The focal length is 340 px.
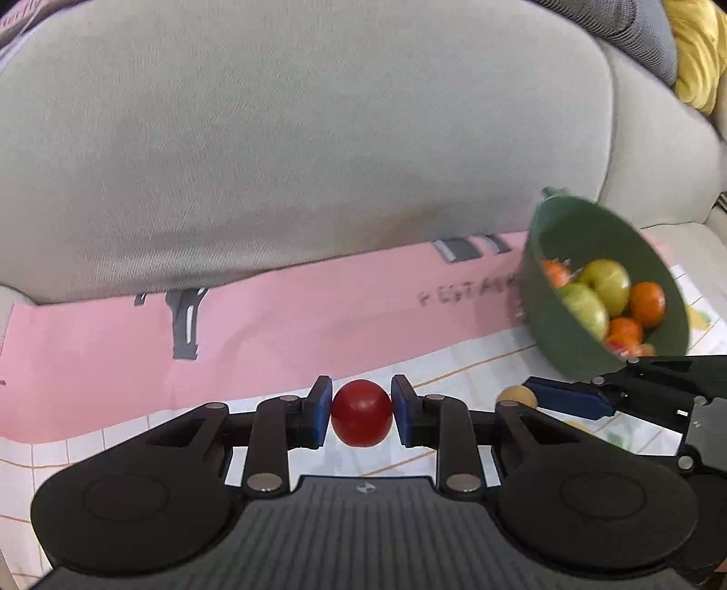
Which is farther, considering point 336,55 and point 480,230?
point 480,230

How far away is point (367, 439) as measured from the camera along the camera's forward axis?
0.444 feet

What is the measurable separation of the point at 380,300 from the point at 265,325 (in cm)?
10.0

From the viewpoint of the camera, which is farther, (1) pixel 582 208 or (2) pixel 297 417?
(1) pixel 582 208

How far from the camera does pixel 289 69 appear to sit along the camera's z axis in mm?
220

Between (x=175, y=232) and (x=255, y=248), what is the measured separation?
0.077 metres

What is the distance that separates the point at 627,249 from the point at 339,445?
1.159 ft

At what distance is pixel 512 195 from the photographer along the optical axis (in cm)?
35.4

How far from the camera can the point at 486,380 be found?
0.250 m

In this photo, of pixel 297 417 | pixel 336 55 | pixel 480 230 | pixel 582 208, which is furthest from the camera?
pixel 480 230

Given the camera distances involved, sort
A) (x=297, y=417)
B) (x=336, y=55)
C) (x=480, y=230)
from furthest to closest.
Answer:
(x=480, y=230) > (x=336, y=55) > (x=297, y=417)

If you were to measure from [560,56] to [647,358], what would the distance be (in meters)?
0.368

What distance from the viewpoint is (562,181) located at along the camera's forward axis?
36.6cm

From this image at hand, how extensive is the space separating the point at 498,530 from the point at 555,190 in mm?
337

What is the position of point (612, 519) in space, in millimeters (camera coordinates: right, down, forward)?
(45, 40, 40)

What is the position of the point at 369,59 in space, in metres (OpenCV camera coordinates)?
(0.003, -0.207, 0.234)

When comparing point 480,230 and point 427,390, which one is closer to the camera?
point 427,390

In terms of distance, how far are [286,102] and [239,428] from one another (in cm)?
24.6

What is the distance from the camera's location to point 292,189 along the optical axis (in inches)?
10.89

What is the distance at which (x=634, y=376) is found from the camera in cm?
13.9

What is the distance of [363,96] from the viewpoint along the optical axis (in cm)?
25.0

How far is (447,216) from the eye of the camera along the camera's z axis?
343 millimetres

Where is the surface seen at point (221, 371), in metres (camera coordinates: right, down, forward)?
(-0.107, 0.051, 0.231)
